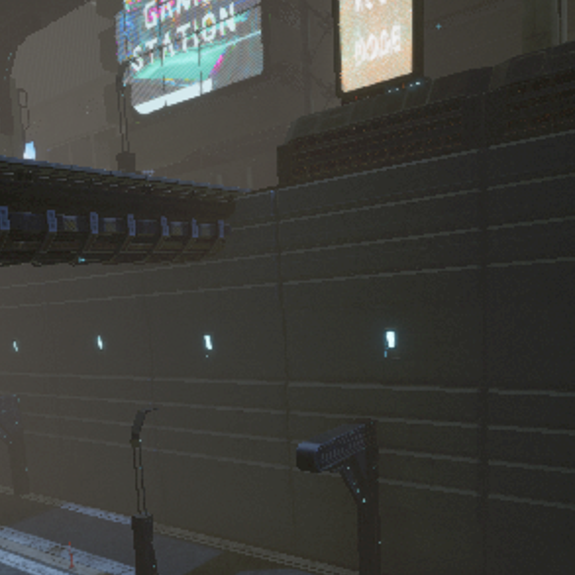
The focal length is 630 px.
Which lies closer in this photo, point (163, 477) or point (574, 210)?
point (574, 210)

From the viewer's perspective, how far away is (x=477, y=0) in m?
29.2

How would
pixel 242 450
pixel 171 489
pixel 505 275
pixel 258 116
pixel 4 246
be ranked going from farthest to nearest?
pixel 258 116
pixel 171 489
pixel 242 450
pixel 505 275
pixel 4 246

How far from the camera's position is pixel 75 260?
16.4 meters

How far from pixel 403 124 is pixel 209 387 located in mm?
10147

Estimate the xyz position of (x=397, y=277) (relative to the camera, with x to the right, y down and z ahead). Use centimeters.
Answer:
(286, -11, 1832)

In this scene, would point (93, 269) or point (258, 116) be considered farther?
point (258, 116)

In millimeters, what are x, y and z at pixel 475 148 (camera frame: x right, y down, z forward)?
(4529, -3279, 17719)

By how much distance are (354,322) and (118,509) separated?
1351cm

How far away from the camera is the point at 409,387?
18212 millimetres

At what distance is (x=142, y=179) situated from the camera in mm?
17245

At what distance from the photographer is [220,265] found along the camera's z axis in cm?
2145

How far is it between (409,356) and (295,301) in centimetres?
386

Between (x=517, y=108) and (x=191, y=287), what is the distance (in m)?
10.9

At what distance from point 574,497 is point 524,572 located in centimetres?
255

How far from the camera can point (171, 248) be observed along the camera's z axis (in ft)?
62.5

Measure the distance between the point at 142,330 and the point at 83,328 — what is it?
348 cm

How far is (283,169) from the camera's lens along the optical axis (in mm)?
20626

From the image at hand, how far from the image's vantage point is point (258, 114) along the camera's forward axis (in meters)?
33.4

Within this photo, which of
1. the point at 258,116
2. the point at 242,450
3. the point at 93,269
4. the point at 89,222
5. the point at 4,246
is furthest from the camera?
the point at 258,116

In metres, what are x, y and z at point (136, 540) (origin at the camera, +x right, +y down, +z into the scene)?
(-4.51, 7.59, 17.41)

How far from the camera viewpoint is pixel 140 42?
3697cm

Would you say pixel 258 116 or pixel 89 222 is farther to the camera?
pixel 258 116
